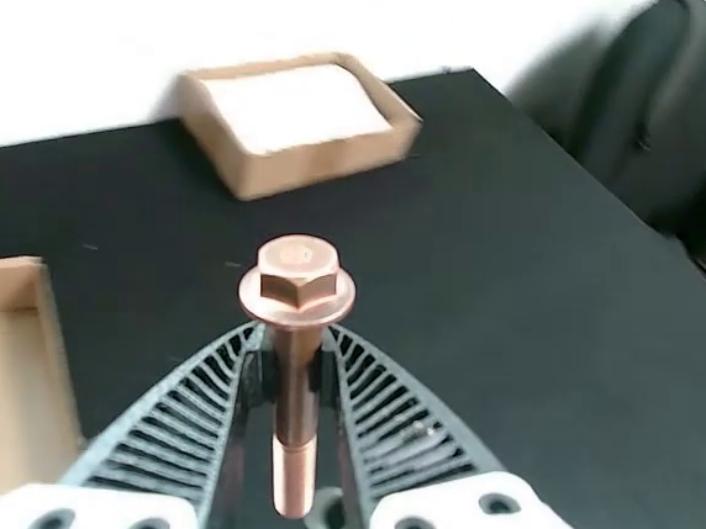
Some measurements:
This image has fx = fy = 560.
### Let me know the depth of the copper bolt at pixel column 294, row 365. Tell me briefly.
Maybe 12.2 centimetres.

### How much more depth does the dark chair at pixel column 663, row 94 have than the spot at pixel column 436, row 31? Tell me briefly.
The dark chair at pixel column 663, row 94 is 16.1 centimetres farther back.

### how much farther is the spot at pixel column 695, row 427 compared to the spot at pixel column 321, row 451
Tell me briefly.
The spot at pixel column 695, row 427 sits 10.2 centimetres further back.

### Which one is less deep in the scene, the spot at pixel column 441, row 385 or the spot at pixel column 224, row 162? Tell me briefly.
That's the spot at pixel column 441, row 385.

